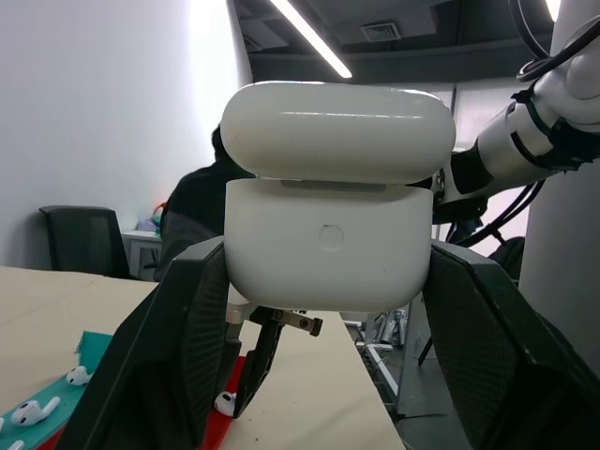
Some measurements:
### Measure pixel (330, 418) to pixel (384, 252), straight line. [cm] A rough figure will do.
28

### Is pixel (330, 418) in front of the case at (327, 244), as seen from the camera? Write 1 for yes and 0 for no.
0

### What's the camera's distance to pixel (384, 252)? [cm] A rough figure will do.
9

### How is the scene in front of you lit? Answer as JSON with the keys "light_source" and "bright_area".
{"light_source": "long ceiling strip light", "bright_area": "upper part of the white wall on the left"}

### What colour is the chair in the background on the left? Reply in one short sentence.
The chair is black.

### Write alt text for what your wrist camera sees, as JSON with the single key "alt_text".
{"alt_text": "A robot gripper holds an open white earbud case above a light tabletop, with loose earbuds, another robot arm and a person in the background."}

### Which is further into the scene, pixel (30, 399) or pixel (240, 225)?
pixel (30, 399)

